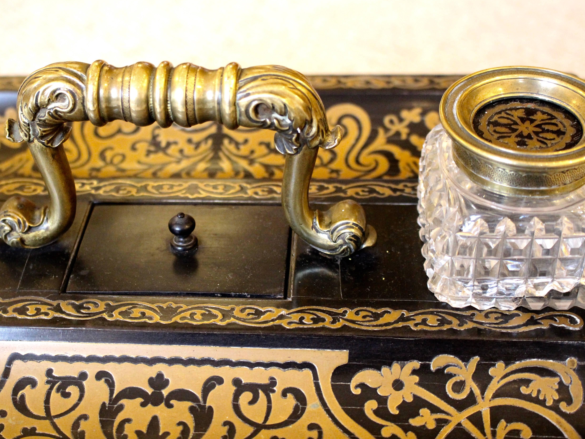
The distance from the camera to the ribbed brass handle grip is 35.9 cm.
